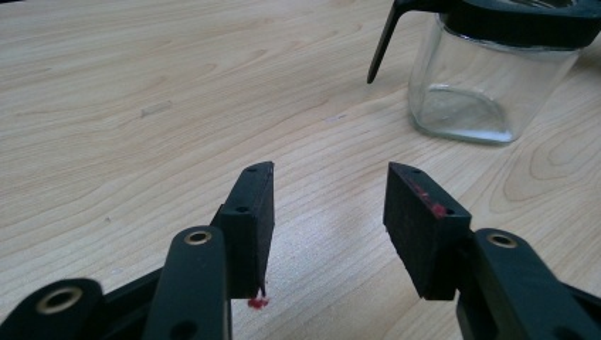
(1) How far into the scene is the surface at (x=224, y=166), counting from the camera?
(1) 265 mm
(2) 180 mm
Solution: (2) 180 mm
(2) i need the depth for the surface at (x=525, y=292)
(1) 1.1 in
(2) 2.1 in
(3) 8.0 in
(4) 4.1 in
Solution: (2) 2.1 in
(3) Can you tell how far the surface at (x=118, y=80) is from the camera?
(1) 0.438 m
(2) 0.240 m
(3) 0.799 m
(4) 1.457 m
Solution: (2) 0.240 m
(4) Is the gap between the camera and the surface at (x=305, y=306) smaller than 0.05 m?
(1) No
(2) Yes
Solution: (1) No
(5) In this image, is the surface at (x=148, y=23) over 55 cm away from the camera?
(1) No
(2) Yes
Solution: (1) No
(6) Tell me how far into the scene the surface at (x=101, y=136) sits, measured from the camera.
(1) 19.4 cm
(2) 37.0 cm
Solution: (1) 19.4 cm
